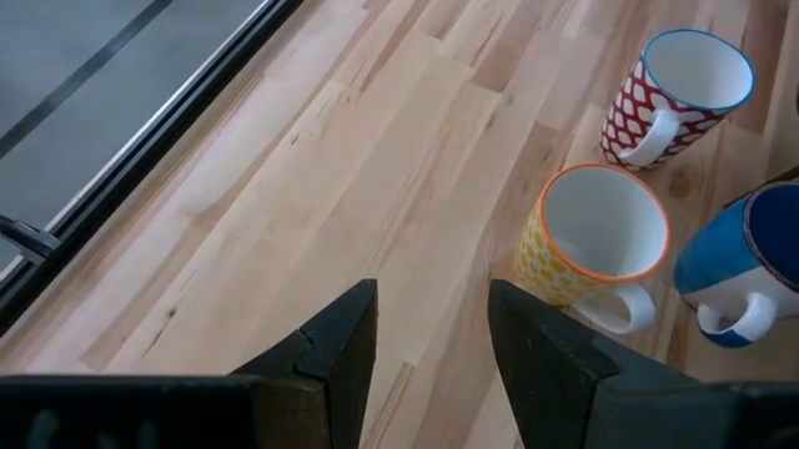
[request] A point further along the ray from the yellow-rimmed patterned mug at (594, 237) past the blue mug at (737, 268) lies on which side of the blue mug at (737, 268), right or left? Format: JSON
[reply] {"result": "right"}
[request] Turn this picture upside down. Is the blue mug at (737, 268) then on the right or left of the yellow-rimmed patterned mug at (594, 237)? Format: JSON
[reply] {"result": "left"}
